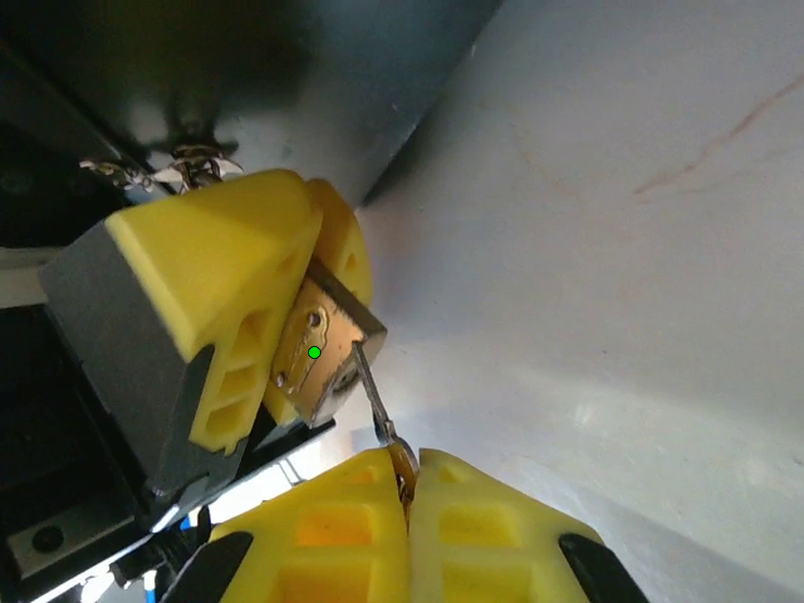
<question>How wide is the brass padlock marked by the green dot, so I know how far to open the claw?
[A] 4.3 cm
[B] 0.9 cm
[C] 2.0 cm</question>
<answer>C</answer>
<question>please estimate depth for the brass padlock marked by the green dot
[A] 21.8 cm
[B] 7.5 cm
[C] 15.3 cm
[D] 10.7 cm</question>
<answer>D</answer>
